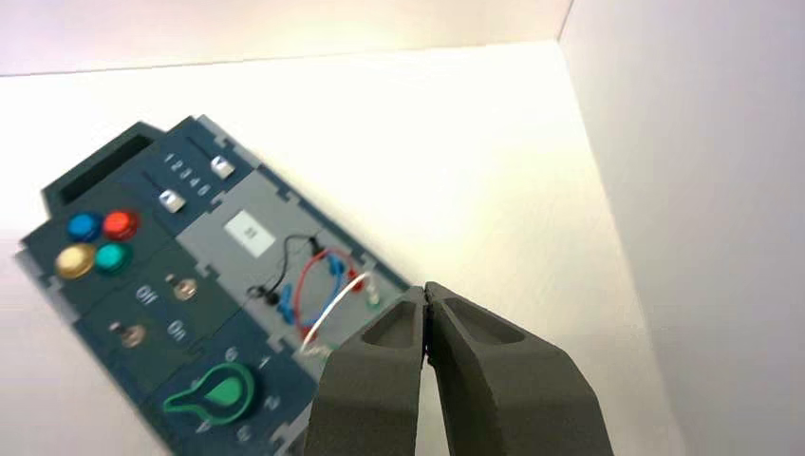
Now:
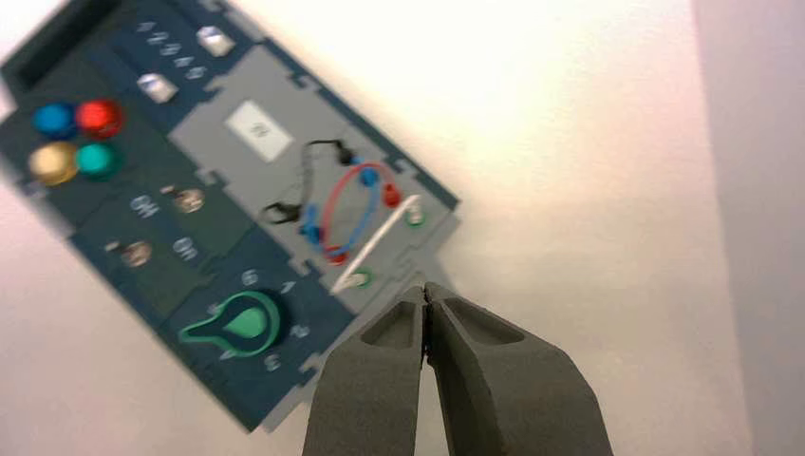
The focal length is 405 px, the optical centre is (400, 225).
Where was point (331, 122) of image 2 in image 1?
[309, 226]
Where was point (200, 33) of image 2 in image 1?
[213, 162]
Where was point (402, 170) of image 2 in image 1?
[364, 262]
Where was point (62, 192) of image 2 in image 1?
[75, 285]
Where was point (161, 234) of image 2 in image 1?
[157, 318]
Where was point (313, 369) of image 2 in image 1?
[281, 438]
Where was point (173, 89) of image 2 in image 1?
[182, 202]
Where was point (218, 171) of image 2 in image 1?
[213, 265]
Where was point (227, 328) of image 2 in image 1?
[207, 396]
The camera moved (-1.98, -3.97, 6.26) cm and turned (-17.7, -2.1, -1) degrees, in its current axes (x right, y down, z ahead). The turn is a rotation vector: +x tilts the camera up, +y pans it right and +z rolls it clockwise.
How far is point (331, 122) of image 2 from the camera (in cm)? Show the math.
In image 1: (309, 226)
Lens distortion: small
Without the rotation = (309, 226) rotated by (17.7, 2.1, 1) degrees = (322, 96)
Shift in y = 96 − 122 = -26 px
Pixels from centre = 96 − 225 = -129 px
Depth = (focal length × move down − pixels from centre × move ahead) / shift = (405 × (-3.97) − (-129) × 6.26) / (-26) = (-1607.85 − (-807.54)) / (-26) = -800.31 / (-26) = 30.8 cm
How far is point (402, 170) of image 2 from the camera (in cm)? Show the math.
In image 1: (364, 262)
Lens distortion: small
Without the rotation = (364, 262) rotated by (17.7, 2.1, 1) degrees = (379, 135)
Shift in y = 135 − 170 = -35 px
Pixels from centre = 135 − 225 = -90 px
Depth = (focal length × move down − pixels from centre × move ahead) / shift = (405 × (-3.97) − (-90) × 6.26) / (-35) = (-1607.85 − (-563.4)) / (-35) = -1044.45 / (-35) = 29.8 cm
